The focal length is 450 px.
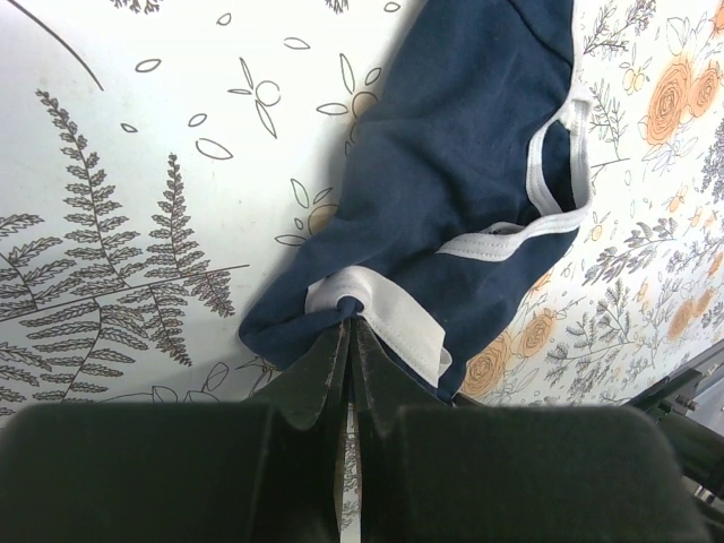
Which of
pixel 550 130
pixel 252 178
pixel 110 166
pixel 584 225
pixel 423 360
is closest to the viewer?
pixel 110 166

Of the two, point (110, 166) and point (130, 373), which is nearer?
point (110, 166)

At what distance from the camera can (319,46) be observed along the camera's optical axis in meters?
0.120

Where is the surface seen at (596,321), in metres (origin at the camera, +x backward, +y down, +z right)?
(-0.280, 0.029, 0.155)

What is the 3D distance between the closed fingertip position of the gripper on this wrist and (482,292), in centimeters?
4.9

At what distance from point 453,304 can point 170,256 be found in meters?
0.092

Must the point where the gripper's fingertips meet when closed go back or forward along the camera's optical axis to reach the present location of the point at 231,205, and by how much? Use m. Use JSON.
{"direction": "back", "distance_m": 0.027}

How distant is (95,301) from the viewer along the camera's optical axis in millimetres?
111

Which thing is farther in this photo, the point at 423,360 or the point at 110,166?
the point at 423,360

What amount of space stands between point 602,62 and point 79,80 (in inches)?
7.85

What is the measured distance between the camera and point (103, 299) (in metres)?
0.112

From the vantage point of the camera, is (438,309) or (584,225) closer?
(438,309)

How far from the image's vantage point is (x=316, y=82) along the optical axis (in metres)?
0.123

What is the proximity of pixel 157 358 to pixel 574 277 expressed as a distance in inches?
8.42

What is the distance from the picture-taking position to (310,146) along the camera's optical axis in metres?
0.129

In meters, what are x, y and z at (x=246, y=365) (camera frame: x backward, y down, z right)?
(-0.144, 0.029, -0.035)

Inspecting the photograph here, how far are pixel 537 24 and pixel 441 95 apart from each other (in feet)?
0.159

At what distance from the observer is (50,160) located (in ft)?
0.314

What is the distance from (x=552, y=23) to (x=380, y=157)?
0.279ft

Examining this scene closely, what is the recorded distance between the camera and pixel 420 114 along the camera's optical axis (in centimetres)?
13.5

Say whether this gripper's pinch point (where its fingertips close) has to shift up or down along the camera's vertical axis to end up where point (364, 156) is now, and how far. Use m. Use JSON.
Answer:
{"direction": "up", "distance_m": 0.053}

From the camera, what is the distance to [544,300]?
0.768 ft

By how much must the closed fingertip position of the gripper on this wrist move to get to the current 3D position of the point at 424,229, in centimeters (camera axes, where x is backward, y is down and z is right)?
(-0.2, -3.4, 2.6)

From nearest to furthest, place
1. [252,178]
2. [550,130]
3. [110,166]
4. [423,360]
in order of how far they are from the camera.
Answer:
[110,166] < [252,178] < [423,360] < [550,130]

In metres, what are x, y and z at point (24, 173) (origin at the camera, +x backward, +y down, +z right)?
(-0.094, -0.022, -0.071)

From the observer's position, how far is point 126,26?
95mm

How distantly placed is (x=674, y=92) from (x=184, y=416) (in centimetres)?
29.3
